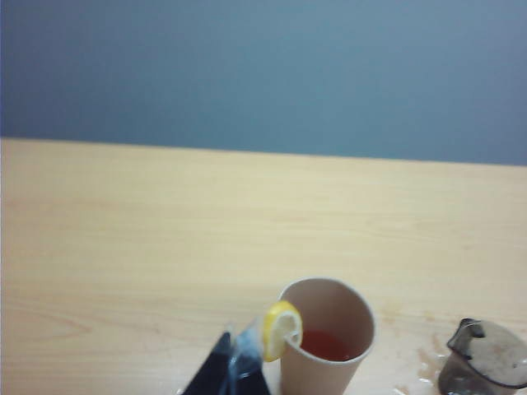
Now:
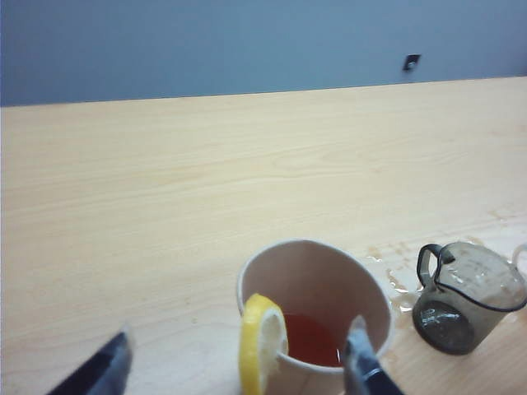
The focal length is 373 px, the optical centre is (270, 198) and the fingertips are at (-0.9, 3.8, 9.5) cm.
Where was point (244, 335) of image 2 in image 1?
[267, 318]
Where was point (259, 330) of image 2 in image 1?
[276, 319]
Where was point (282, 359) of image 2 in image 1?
[288, 343]
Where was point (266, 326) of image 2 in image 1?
[282, 319]
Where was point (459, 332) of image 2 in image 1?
out of view
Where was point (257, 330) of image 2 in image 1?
[275, 319]
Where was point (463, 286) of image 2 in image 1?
[480, 360]
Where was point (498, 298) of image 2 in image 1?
[504, 376]
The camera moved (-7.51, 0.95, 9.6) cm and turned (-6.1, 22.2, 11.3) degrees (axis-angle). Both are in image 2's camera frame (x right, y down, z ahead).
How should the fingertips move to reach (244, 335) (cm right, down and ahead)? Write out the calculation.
Match in image 1: (267, 318)
Lens distortion: small
Corrected for the turn = (267, 318) rotated by (6.1, -22.2, -11.3) degrees = (139, 295)
Disparity in x = 139 - 244 = -105 px
Pixels from centre = 139 - 270 = -131 px
Depth = (focal length × move right - pixels from centre × move ahead) / disparity = (373 × (-7.51) - (-131) × 9.6) / (-105) = (-2801.23 - (-1257.6)) / (-105) = -1543.63 / (-105) = 14.7 cm
Right of the camera = (x - centre x) × depth / focal length = (244 - 270) × 14.7 / 373 = -1.0 cm
Down from the camera = (y - centre y) × depth / focal length = (335 - 198) × 14.7 / 373 = 5.4 cm
From the fingertips = (right, down, depth) - fingertips = (-1.0, 5.4, 14.7) - (-0.9, 3.8, 9.5) = (-0.1, 1.6, 5.2) cm
Between the fingers? no
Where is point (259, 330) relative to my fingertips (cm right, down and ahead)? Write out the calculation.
Match in image 1: (276, 319)
Lens distortion: small
Corrected for the turn = (276, 319) rotated by (6.1, -22.2, -11.3) degrees = (149, 293)
Disparity in x = 149 - 259 = -110 px
Pixels from centre = 149 - 270 = -121 px
Depth = (focal length × move right - pixels from centre × move ahead) / disparity = (373 × (-7.51) - (-121) × 9.6) / (-110) = (-2801.23 - (-1161.6)) / (-110) = -1639.63 / (-110) = 14.9 cm
Right of the camera = (x - centre x) × depth / focal length = (259 - 270) × 14.9 / 373 = -0.4 cm
Down from the camera = (y - centre y) × depth / focal length = (330 - 198) × 14.9 / 373 = 5.3 cm
From the fingertips = (right, down, depth) - fingertips = (-0.4, 5.3, 14.9) - (-0.9, 3.8, 9.5) = (0.5, 1.5, 5.4) cm
Between the fingers? no
